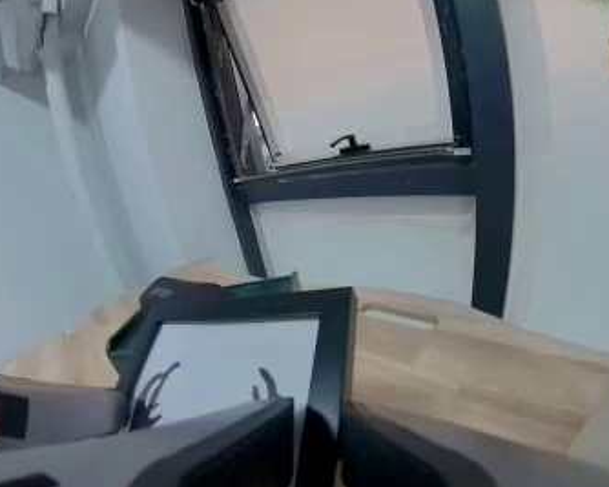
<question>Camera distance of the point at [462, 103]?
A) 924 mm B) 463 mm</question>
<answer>B</answer>
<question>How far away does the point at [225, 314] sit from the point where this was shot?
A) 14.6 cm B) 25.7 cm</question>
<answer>A</answer>
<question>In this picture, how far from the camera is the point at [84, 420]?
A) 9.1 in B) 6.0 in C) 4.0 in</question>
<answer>C</answer>
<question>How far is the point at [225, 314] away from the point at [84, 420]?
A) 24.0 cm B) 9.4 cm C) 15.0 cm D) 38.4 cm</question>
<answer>B</answer>
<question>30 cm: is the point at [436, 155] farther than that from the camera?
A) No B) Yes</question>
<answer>B</answer>
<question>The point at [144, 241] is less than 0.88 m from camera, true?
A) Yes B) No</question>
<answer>B</answer>
